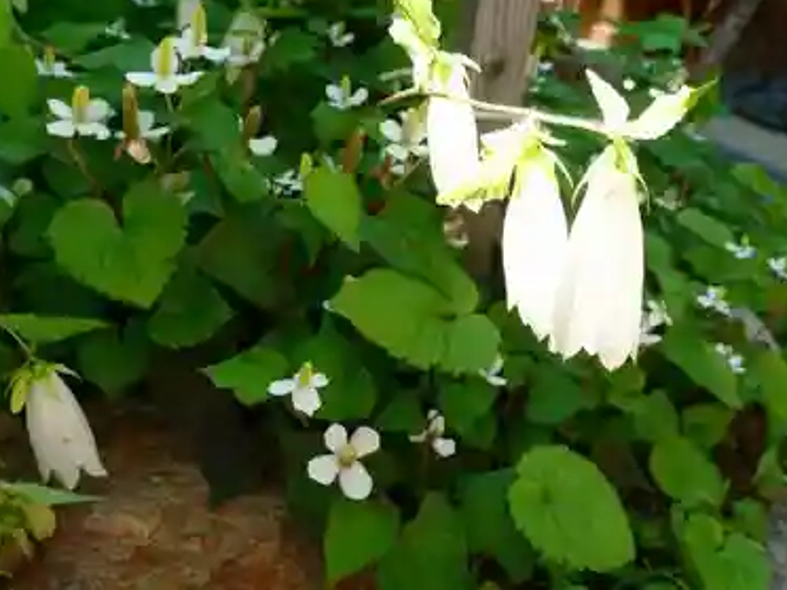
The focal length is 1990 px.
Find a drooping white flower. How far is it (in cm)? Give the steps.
Location: (604, 267)
Endpoints: (593, 354), (614, 144)
Span in the image = √((614 - 593)² + (354 - 144)²) = 211 px
True span ≈ 6.0 cm
Distance from the camera = focal length · true span / span in the image = 1990 · 6.0 / 211 = 56.6 cm
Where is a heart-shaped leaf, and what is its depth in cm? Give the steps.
Location: (121, 244)
Endpoints: (53, 248), (185, 237)
Span in the image = √((185 - 53)² + (248 - 237)²) = 132 px
True span ≈ 5.3 cm
Distance from the camera = focal length · true span / span in the image = 1990 · 5.3 / 132 = 79.9 cm
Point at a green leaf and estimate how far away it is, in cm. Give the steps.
Location: (417, 322)
Endpoints: (339, 290), (496, 356)
Span in the image = √((496 - 339)² + (356 - 290)²) = 170 px
True span ≈ 6.8 cm
Distance from the camera = focal length · true span / span in the image = 1990 · 6.8 / 170 = 79.6 cm
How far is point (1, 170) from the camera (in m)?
0.857
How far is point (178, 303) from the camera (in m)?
0.821
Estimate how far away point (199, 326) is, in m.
0.818
